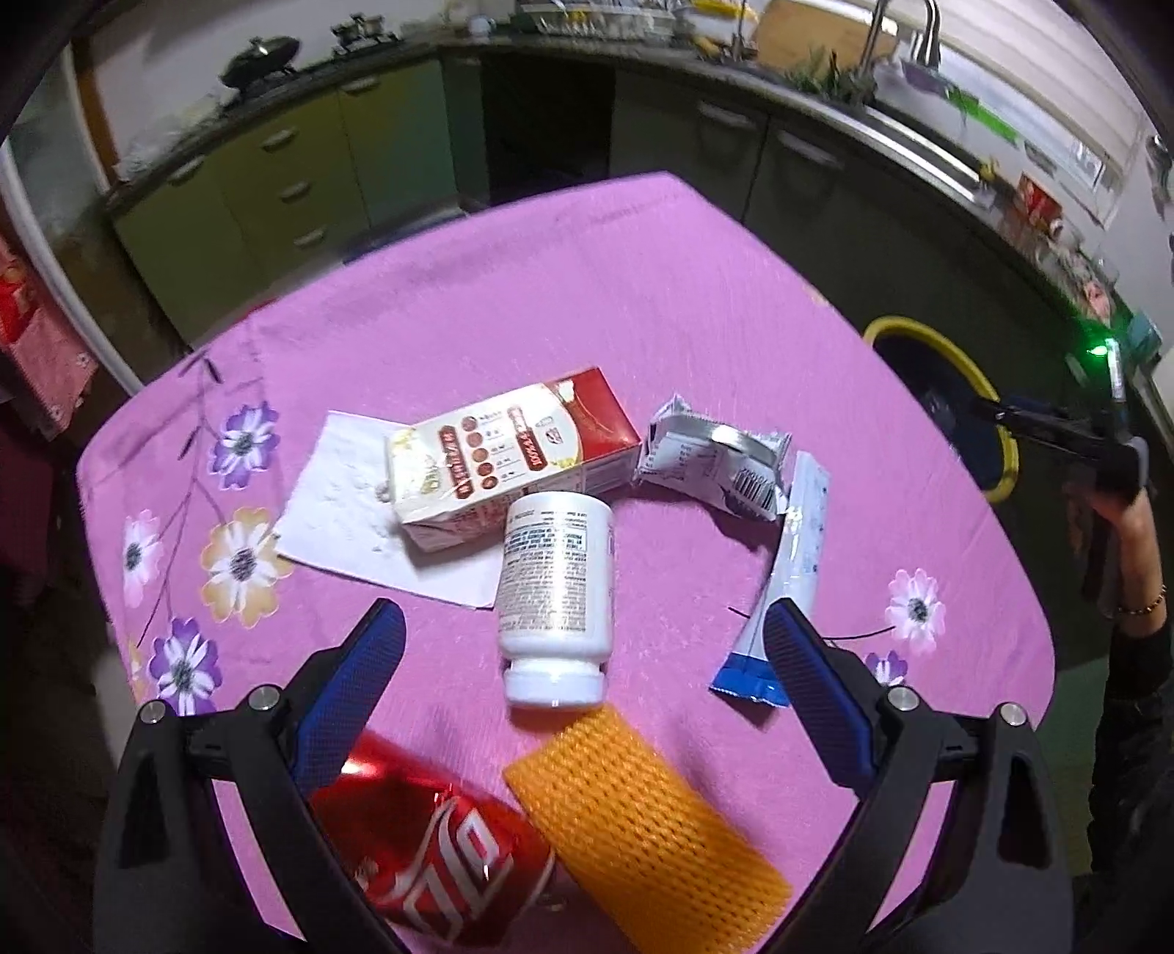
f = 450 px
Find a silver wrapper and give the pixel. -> column 712, row 461
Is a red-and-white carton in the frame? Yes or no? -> Yes.
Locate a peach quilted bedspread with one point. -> I'd need a view that shows the peach quilted bedspread, and this one doesn't.
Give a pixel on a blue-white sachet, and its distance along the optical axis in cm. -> column 795, row 557, 19.0 cm
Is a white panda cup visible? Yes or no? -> No.
